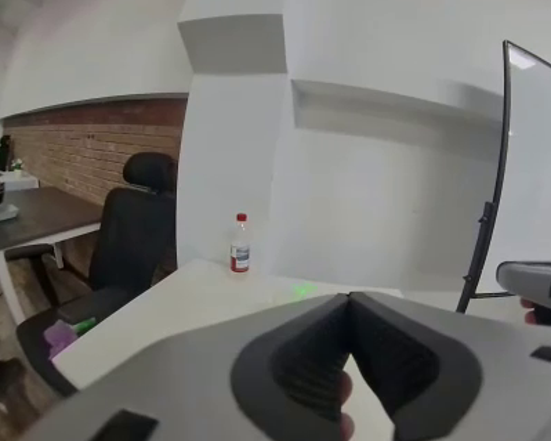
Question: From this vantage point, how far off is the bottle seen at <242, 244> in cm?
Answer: 69.4cm

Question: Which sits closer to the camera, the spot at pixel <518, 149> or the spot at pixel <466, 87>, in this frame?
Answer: The spot at pixel <518, 149>

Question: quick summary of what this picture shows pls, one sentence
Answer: A gripper's view of a white table with a red-capped bottle on it, with a black office chair and brick wall to the left and a whiteboard to the right.

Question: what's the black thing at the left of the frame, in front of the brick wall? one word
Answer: Chair

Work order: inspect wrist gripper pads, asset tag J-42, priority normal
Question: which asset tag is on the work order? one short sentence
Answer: The asset tag is J-42.

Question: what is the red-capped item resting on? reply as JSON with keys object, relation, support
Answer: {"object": "bottle", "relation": "on", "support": "white table"}

